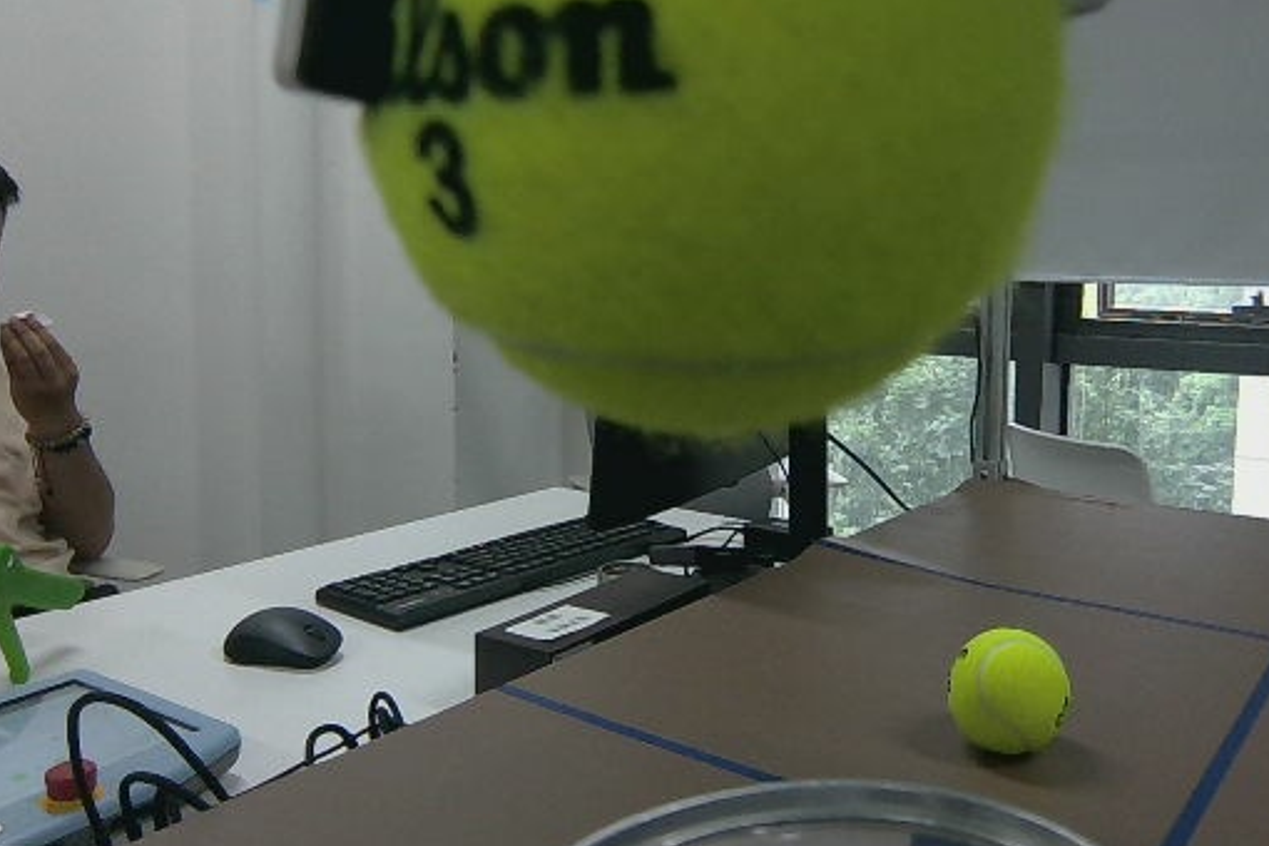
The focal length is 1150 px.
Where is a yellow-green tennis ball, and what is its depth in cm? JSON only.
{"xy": [710, 130], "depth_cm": 8.5}
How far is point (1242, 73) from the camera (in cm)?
244.1
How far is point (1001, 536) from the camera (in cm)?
112.1
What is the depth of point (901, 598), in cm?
92.3
